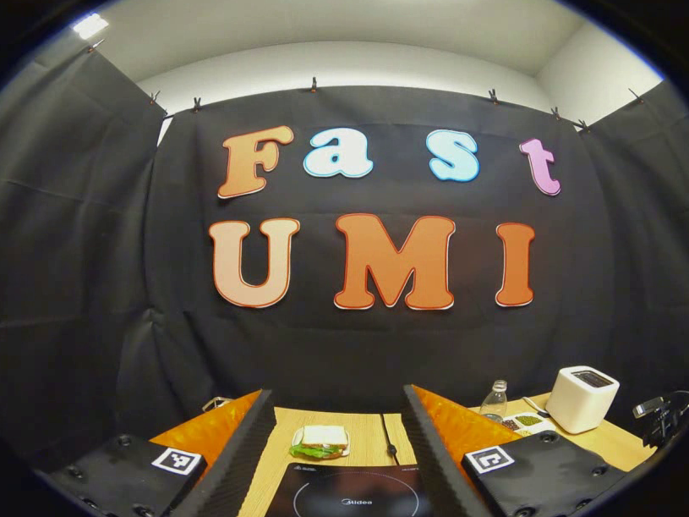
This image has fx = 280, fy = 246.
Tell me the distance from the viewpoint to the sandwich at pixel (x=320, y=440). 19 in, roughly.
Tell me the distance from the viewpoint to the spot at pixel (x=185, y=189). 33 in, roughly.
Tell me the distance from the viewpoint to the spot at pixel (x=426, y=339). 28 in, roughly.
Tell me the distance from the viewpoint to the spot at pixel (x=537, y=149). 29 in, roughly.
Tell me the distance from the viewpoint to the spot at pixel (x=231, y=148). 33 in, roughly.
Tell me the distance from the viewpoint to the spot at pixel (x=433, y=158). 30 in, roughly.
